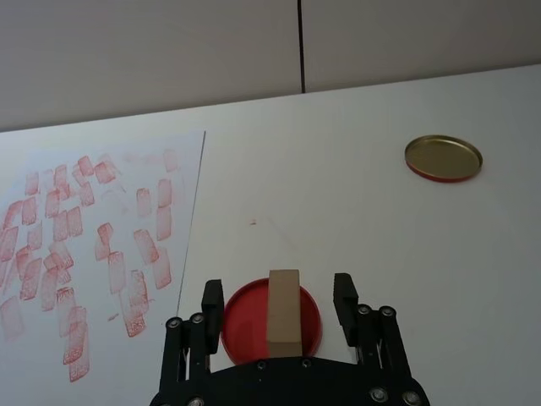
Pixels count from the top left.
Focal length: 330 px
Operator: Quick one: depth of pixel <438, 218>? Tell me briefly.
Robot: It's roughly 10.9 inches from the lens.
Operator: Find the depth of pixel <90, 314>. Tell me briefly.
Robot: The depth is 9.9 inches.
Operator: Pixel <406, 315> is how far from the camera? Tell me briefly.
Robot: I'd estimate 8.9 inches.
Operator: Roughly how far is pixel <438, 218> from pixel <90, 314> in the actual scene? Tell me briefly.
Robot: About 11.3 inches, straight-line.
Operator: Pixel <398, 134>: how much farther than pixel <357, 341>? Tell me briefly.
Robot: Something like 8.2 inches.
